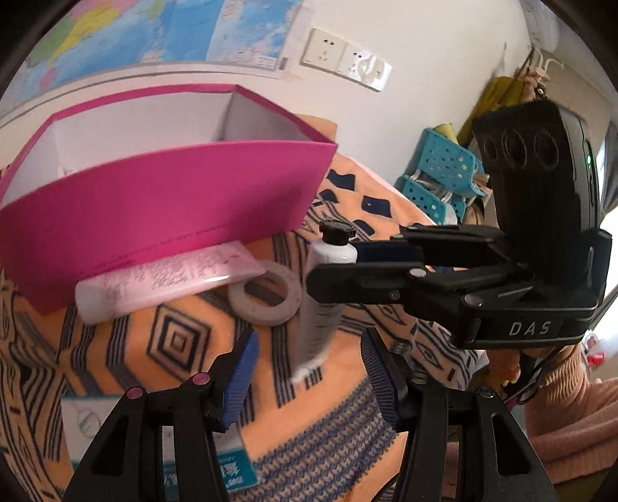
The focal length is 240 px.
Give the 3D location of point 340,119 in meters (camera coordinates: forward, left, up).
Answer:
(0.485, -0.072, 0.365)

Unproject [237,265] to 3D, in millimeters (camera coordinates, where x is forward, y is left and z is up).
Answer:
(178, 56, 5)

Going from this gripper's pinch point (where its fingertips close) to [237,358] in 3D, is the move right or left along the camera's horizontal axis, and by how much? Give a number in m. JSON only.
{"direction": "left", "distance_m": 0.029}

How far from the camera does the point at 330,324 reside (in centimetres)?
12.5

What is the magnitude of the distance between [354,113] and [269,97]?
23.8cm

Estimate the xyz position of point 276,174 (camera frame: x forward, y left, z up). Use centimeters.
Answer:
(17.8, 2.7, 7.8)

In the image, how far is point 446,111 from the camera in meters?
0.653

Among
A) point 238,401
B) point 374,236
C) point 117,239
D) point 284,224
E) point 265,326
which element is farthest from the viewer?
point 374,236

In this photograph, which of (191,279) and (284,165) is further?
(284,165)

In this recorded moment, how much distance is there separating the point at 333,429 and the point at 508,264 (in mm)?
145

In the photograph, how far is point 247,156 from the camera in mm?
147

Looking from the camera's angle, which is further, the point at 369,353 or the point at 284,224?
the point at 284,224

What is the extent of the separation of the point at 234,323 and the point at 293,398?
0.070m

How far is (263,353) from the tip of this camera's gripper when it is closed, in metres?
0.050

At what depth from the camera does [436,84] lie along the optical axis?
518mm

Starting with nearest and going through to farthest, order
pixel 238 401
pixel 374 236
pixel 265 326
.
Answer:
pixel 238 401, pixel 265 326, pixel 374 236

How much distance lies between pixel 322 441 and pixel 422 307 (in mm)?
112

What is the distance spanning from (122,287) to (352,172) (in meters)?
0.419

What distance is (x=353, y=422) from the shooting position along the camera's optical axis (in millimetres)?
141

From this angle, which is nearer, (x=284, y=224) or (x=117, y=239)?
(x=117, y=239)

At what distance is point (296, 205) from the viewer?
0.228 metres

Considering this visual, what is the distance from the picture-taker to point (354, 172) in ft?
1.406

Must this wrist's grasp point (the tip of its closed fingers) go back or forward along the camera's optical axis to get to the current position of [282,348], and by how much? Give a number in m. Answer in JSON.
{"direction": "forward", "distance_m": 0.037}

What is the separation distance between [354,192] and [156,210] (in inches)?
11.77

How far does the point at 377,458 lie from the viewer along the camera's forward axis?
12.6cm

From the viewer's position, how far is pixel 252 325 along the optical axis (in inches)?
6.76

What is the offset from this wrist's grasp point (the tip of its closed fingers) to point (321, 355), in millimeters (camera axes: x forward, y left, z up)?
(17, -8, -20)
